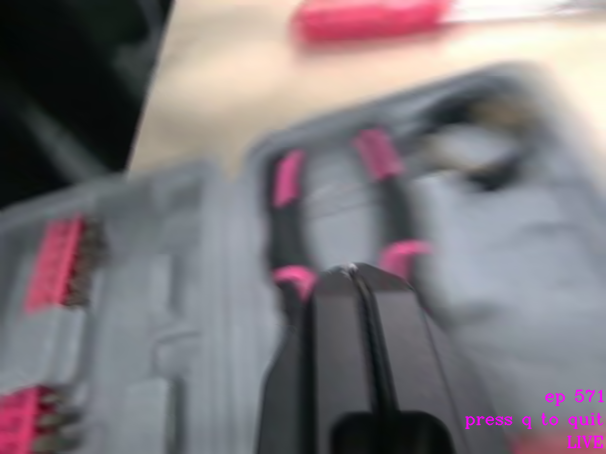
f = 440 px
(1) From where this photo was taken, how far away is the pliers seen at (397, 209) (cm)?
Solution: 16.1
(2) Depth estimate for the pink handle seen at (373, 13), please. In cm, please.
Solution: 23.2
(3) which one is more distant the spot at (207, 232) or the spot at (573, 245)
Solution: spot at (207, 232)
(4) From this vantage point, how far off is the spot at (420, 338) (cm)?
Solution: 6.6
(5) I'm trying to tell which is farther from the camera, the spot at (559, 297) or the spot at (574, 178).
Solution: spot at (574, 178)
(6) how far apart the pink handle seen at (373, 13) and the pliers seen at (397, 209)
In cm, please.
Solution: 12.8
